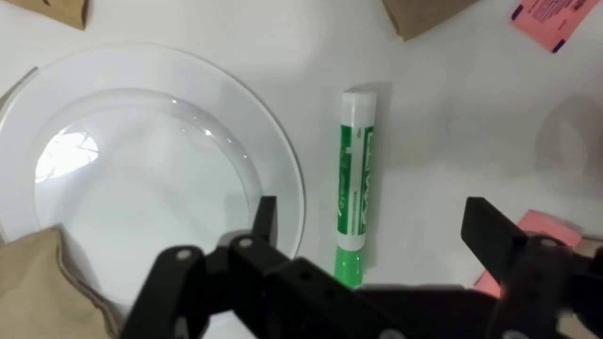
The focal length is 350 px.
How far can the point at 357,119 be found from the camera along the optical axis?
184 millimetres

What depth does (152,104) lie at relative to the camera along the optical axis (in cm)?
19.0

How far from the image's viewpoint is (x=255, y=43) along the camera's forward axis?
0.18 metres

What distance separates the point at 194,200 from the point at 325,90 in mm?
100

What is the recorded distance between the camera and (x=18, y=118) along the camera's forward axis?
0.626 ft

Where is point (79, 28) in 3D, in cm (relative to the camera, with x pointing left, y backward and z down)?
(11.6, -17.9, -7.3)

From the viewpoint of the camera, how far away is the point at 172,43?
0.18 metres

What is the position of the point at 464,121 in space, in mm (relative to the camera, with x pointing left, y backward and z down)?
(-91, -198, -28)

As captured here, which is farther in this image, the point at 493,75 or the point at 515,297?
the point at 493,75

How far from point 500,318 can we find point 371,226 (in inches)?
5.62

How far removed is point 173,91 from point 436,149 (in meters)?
0.15

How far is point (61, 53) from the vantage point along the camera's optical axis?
0.600 ft

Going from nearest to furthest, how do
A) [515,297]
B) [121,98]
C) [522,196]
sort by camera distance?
[515,297] → [121,98] → [522,196]

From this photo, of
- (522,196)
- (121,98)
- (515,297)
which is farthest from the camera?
(522,196)

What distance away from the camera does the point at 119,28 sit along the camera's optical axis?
180 millimetres

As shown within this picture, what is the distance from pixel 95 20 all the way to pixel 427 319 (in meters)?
0.20

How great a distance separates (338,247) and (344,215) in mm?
26

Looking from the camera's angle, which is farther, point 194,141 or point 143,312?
point 194,141

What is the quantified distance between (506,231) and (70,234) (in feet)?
0.76

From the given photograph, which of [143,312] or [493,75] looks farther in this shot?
[493,75]

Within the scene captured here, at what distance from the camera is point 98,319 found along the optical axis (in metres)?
0.22

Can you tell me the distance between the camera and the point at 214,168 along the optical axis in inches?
7.91

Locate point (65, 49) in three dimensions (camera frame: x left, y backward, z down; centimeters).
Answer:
(12.6, -18.2, -6.4)
